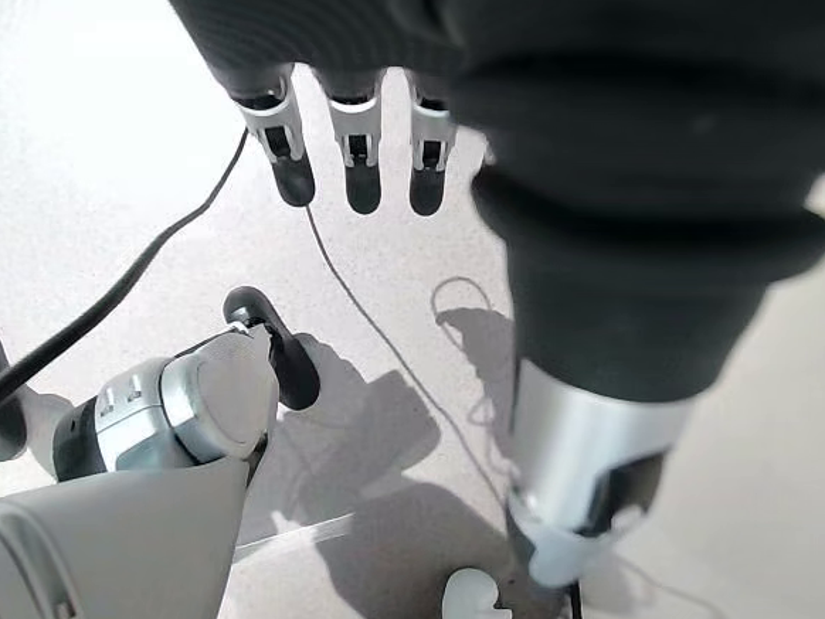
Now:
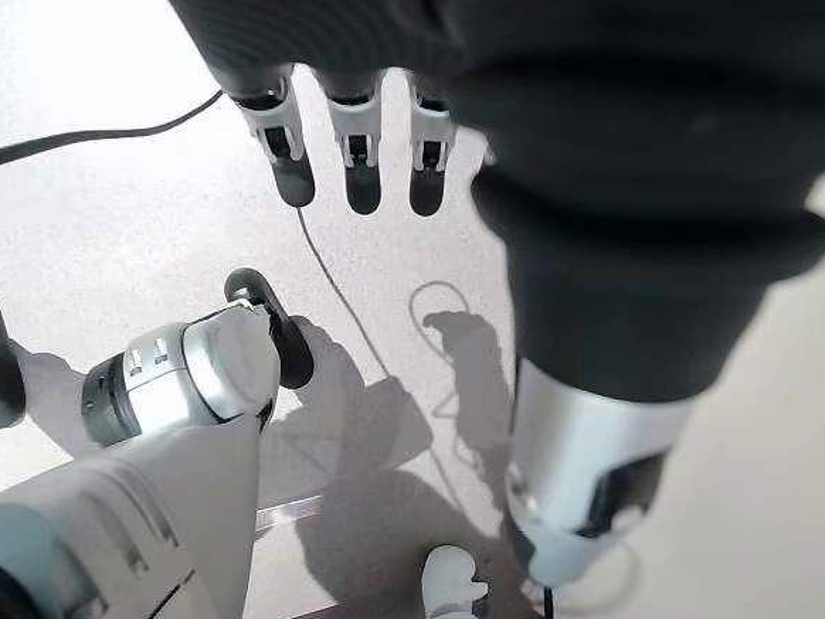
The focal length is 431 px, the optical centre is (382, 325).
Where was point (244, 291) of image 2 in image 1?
[243, 310]
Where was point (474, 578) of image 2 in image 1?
[496, 604]
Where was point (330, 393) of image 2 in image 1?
[344, 408]
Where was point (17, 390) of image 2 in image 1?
[16, 423]
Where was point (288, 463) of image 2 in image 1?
[299, 487]
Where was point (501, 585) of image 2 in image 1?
[527, 612]
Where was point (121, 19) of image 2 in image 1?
[106, 35]
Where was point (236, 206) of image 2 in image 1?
[233, 222]
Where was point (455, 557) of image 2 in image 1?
[476, 581]
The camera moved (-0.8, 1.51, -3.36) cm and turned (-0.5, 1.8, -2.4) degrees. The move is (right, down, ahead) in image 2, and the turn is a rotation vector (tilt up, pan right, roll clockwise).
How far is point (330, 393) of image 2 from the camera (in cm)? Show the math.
In image 1: (344, 408)
Lens distortion: small
Without the rotation = (344, 408) rotated by (0.5, -1.8, 2.4) degrees = (327, 402)
Disparity in y = 402 - 393 = 9 px, too small to triangulate
Depth by eye: about 71.4 cm
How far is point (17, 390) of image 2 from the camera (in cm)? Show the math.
In image 1: (16, 423)
Lens distortion: too large to triangulate
Depth by eye: about 62.9 cm
